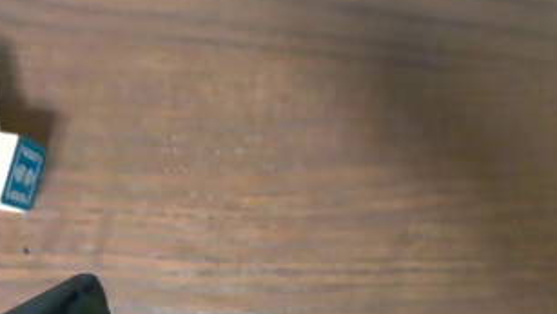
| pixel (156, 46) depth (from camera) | 31.3cm |
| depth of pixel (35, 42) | 31.6cm |
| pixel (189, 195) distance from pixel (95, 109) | 6.3cm |
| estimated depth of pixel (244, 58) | 31.0cm |
